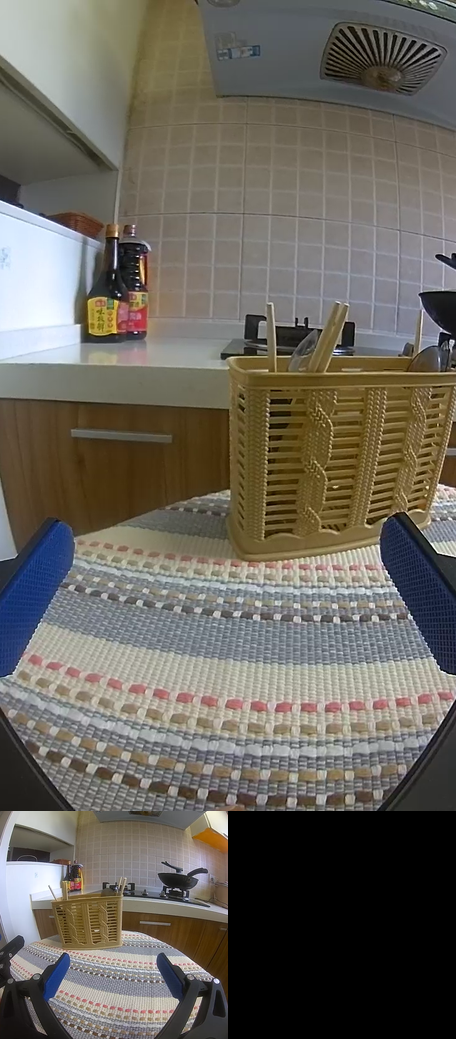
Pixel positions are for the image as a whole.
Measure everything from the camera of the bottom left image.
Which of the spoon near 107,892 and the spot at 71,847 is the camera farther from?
spot at 71,847
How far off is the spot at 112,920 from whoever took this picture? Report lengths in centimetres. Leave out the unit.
27.5
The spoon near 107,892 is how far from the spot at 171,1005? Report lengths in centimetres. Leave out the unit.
27.6
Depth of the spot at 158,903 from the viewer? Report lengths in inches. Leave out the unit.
16.1
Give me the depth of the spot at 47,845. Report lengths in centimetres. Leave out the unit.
66.2
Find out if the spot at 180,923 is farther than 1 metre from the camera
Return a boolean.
false
